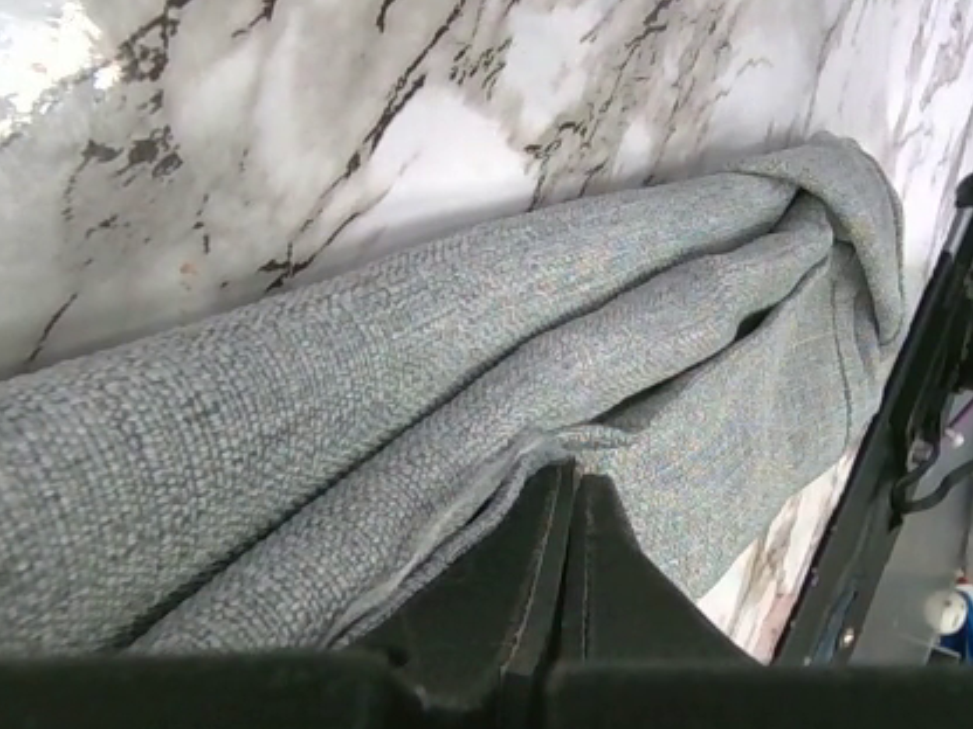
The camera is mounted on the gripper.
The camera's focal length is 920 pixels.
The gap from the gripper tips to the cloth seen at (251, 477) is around 6.6 cm.
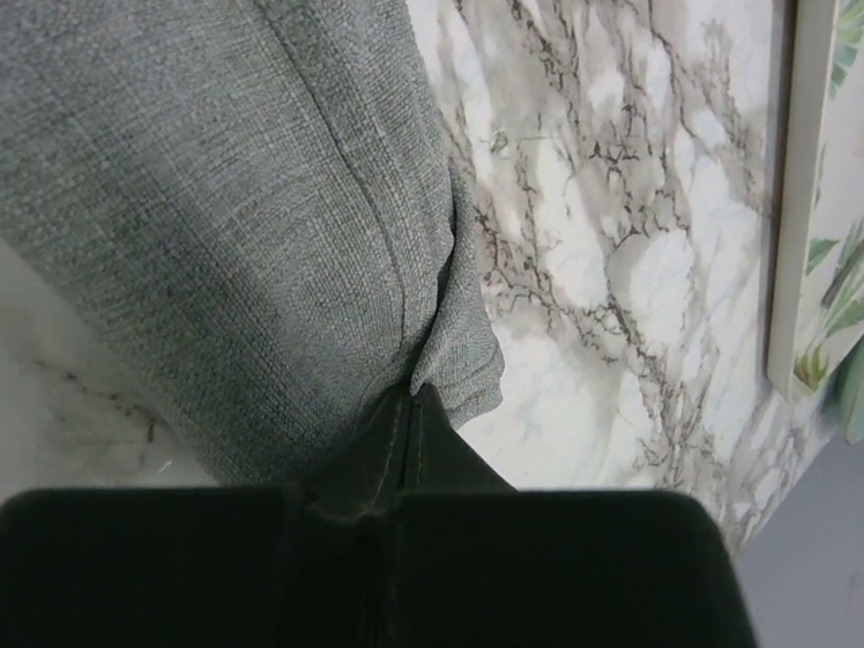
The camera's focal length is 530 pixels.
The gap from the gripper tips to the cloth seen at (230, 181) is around 7.6 cm.
